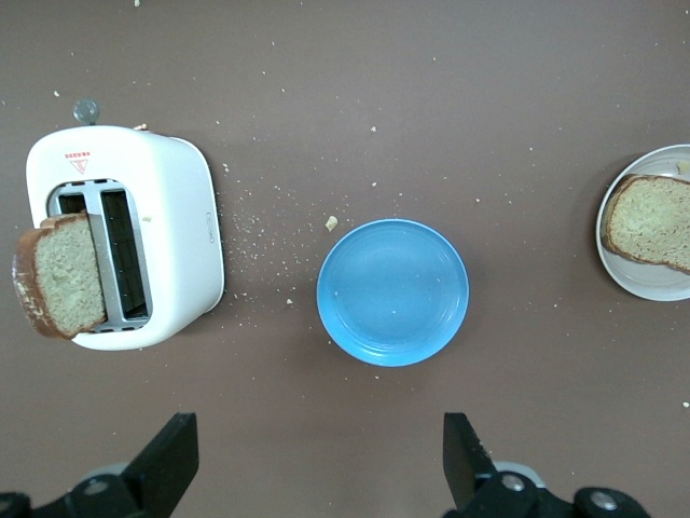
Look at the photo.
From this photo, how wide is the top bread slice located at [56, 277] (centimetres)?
7.5
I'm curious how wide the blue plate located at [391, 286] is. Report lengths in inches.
7.7
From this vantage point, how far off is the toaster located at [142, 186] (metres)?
0.390
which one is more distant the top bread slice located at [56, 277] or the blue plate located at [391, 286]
blue plate
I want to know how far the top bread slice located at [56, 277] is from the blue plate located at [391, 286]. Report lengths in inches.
14.6
